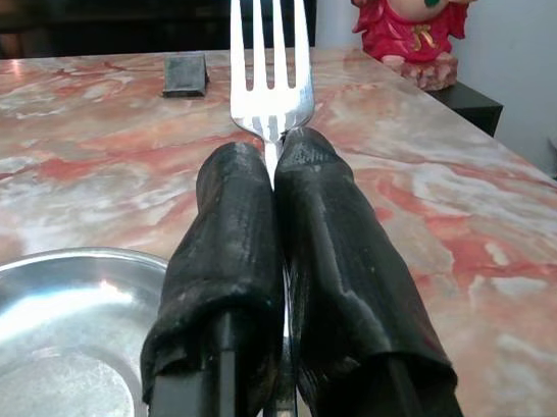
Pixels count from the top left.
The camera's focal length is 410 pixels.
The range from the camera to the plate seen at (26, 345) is 20.3 cm.
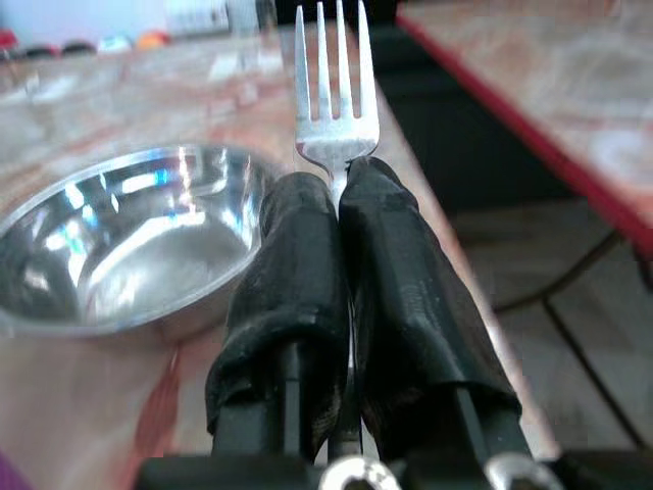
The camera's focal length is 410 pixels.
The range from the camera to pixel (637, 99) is 32.2 cm.
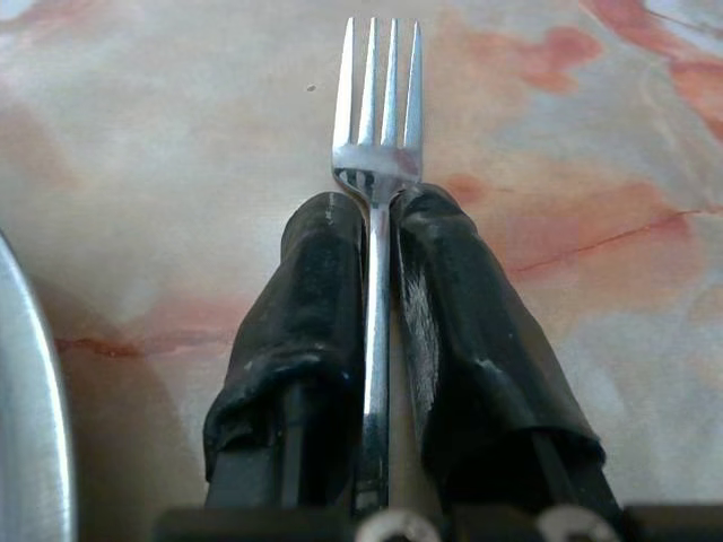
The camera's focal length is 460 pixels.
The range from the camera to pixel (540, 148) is 12.7 cm.
